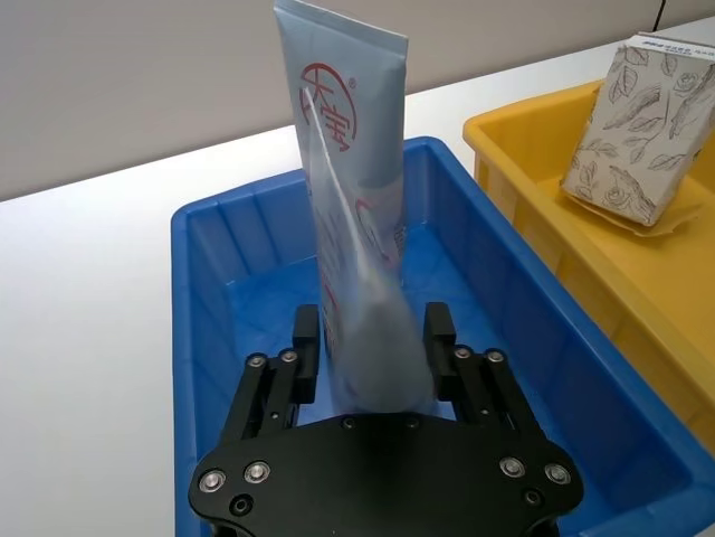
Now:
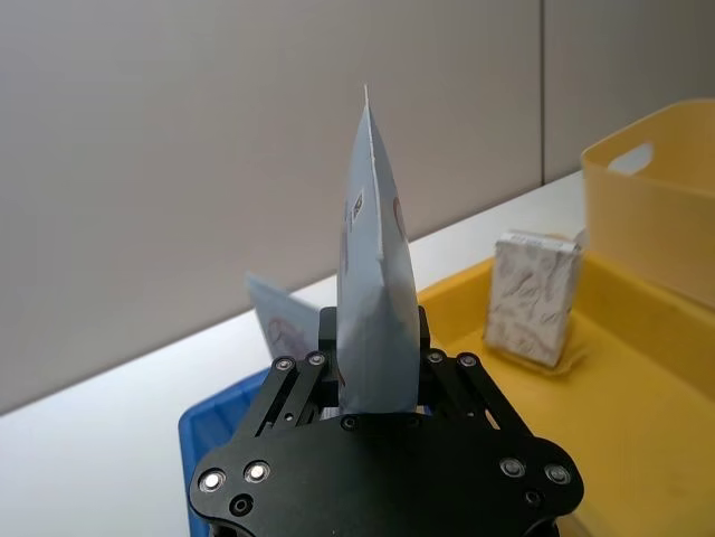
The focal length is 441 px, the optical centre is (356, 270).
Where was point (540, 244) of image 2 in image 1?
[686, 52]
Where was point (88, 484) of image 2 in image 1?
[71, 282]
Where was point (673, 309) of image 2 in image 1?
out of view
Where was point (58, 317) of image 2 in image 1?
[37, 84]
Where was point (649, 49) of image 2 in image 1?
out of view
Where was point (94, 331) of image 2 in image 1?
[84, 115]
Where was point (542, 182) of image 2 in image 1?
[652, 31]
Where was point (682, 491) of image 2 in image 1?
out of view
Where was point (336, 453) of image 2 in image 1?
on the gripper
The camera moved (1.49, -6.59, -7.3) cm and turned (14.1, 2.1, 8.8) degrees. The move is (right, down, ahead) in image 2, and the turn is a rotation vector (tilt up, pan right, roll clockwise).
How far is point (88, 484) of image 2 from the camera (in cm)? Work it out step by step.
Match in image 1: (71, 282)
Lens distortion: small
With the camera's turn undone = (71, 282) rotated by (-14.1, -2.1, -8.8) degrees = (46, 444)
Disparity in x = 46 - 88 = -42 px
Pixels from centre = 46 - 356 = -310 px
Depth = (focal length * move right - pixels from centre * move ahead) / disparity = (441 * 1.49 - (-310) * (-7.3)) / (-42) = (657.09 - 2263) / (-42) = -1605.91 / (-42) = 38.2 cm
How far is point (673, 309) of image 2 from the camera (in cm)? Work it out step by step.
Match in image 1: out of view, so can't triangulate
Depth ≈ 33.2 cm
